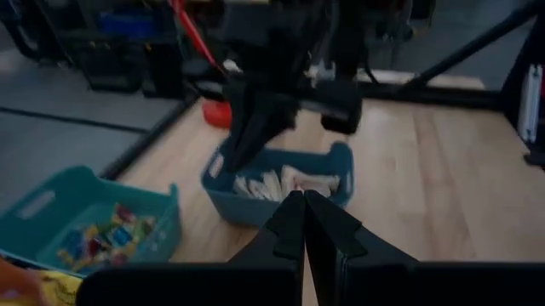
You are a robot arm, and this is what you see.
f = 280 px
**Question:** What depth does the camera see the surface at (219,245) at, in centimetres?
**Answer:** 38.2

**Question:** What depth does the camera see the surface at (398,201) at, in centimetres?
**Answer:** 42.9

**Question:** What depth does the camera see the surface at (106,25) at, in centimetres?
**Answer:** 290.7

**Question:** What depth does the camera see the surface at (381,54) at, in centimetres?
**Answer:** 296.3

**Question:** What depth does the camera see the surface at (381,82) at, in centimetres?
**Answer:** 71.5

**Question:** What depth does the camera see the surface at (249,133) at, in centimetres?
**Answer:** 25.4

